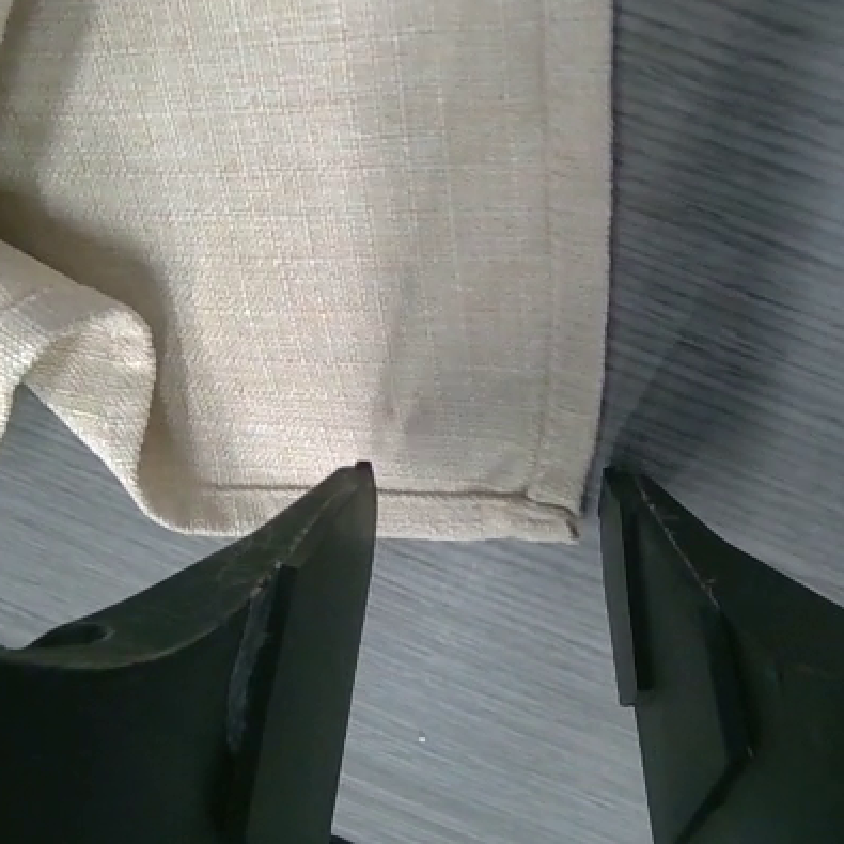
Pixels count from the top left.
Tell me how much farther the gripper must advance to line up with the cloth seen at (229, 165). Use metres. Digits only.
0.03

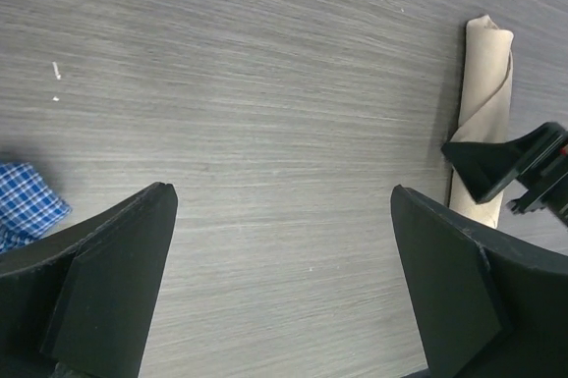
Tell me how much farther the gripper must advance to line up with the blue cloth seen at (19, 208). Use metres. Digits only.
0.03

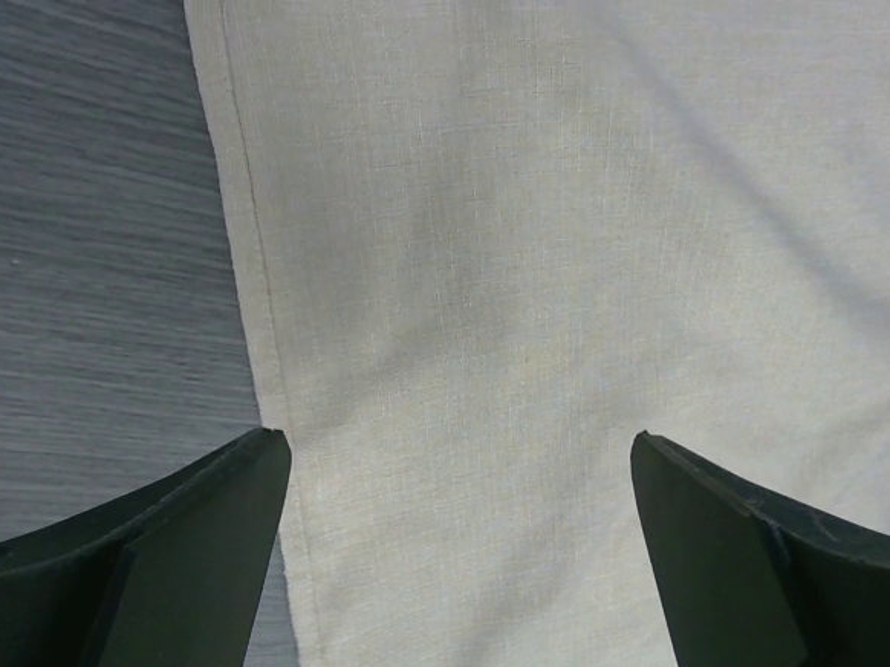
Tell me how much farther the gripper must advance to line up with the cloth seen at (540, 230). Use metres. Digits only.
0.10

